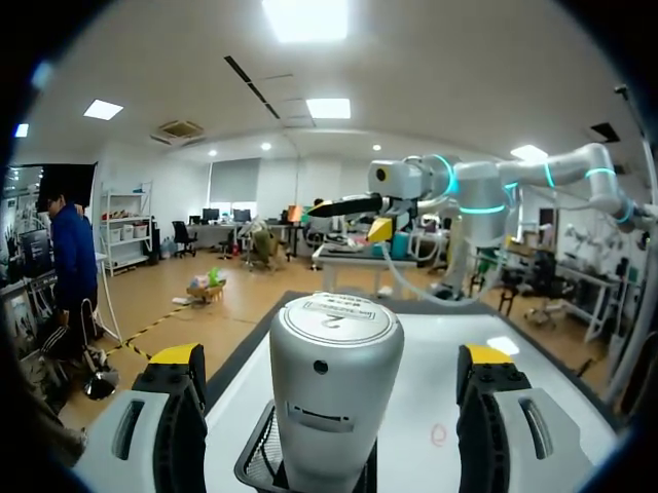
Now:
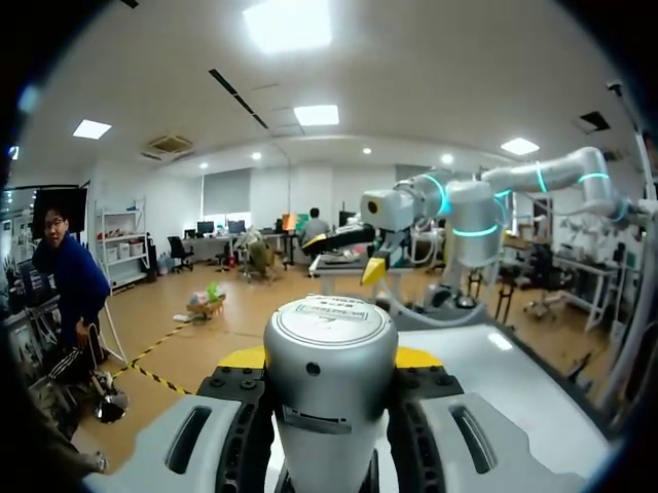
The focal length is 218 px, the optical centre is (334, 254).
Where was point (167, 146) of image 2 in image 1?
[177, 131]
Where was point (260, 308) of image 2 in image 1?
[261, 297]
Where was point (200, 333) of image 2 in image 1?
[199, 316]
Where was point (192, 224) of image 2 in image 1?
[198, 210]
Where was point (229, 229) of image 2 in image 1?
[235, 217]
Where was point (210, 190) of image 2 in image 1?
[217, 178]
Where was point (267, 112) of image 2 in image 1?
[280, 102]
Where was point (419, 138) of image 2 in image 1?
[430, 137]
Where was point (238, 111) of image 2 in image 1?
[250, 99]
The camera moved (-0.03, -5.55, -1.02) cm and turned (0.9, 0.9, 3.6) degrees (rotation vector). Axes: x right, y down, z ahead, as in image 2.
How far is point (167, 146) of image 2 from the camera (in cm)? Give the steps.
Match in image 1: (177, 131)
Lens distortion: too large to triangulate
Depth by eye ≈ 272.3 cm
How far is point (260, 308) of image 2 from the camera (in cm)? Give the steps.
Match in image 1: (261, 297)
Lens distortion: small
Without the rotation = (261, 297) rotated by (-0.9, -0.9, -3.6) degrees = (260, 305)
Parallax in y = 305 - 308 = -3 px, too small to triangulate
Depth by eye ≈ 253.3 cm
